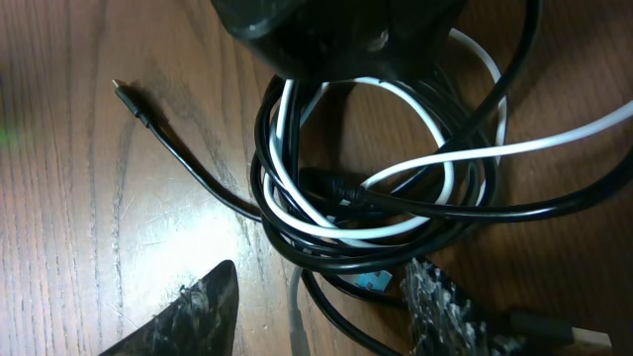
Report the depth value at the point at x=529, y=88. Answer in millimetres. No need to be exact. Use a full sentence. The distance between the camera and the point at x=529, y=88 comes out to 137 mm.
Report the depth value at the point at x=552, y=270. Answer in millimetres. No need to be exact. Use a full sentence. The distance between the camera and the point at x=552, y=270 comes out to 128 mm.
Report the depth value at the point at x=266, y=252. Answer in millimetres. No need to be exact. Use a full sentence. The distance between the camera and the point at x=266, y=252 comes out to 152 mm.
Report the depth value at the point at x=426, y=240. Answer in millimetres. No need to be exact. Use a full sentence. The distance between the camera and the point at x=426, y=240 comes out to 123 mm.
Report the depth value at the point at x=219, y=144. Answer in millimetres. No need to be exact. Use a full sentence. The distance between the camera and the point at x=219, y=144 comes out to 162 mm.
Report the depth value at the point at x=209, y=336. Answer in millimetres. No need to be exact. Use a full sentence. The distance between the camera and the point at x=209, y=336 comes out to 79 mm.
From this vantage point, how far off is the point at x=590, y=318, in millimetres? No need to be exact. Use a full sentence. The point at x=590, y=318 is at a depth of 124 mm.
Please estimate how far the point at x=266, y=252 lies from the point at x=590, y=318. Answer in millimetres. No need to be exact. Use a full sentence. Taking depth into account, the point at x=266, y=252 and the point at x=590, y=318 are 135 mm apart.
